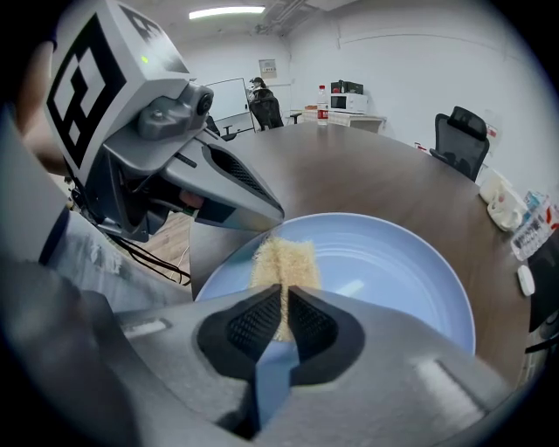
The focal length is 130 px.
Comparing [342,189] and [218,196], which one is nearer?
[218,196]

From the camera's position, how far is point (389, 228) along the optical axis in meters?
0.116

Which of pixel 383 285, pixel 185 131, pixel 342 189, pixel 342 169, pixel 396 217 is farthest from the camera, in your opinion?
pixel 342 169

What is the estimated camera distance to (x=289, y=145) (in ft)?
1.396

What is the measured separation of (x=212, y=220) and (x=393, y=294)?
0.565 ft

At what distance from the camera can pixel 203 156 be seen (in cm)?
7.8

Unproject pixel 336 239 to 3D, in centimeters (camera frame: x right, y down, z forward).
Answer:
(5.9, 2.1, 13.5)

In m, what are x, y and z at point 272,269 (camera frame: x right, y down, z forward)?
(-0.009, 0.048, 0.124)

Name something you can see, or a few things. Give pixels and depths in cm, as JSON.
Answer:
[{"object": "tan sponge", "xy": [285, 258], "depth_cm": 12.6}]

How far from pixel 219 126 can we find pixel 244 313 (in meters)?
4.287

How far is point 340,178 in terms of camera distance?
0.805 ft

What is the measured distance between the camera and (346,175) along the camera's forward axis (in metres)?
0.252

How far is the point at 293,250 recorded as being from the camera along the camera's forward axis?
12.9 cm

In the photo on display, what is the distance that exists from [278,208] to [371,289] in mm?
121

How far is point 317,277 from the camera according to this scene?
122 millimetres

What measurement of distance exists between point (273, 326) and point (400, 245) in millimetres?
146

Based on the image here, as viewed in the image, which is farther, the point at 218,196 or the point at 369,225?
the point at 369,225

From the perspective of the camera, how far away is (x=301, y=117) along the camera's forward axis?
81.62 inches
